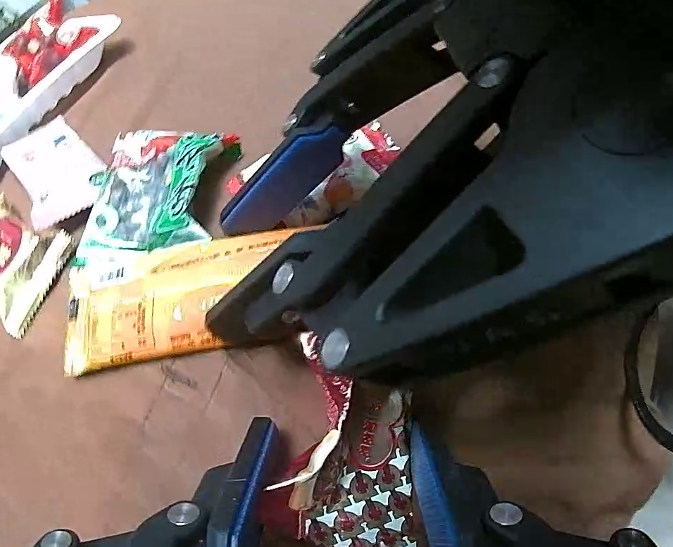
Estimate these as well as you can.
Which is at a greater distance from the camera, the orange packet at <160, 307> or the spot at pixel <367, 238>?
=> I think the orange packet at <160, 307>.
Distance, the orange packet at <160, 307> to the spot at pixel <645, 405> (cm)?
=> They're about 18.3 centimeters apart.
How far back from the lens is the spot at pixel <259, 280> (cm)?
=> Its depth is about 11.3 centimeters.
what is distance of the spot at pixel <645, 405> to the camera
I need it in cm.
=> 12.4 centimeters from the camera.
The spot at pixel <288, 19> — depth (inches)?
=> Roughly 11.1 inches.
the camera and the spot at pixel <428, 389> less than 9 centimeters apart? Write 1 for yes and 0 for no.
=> 0
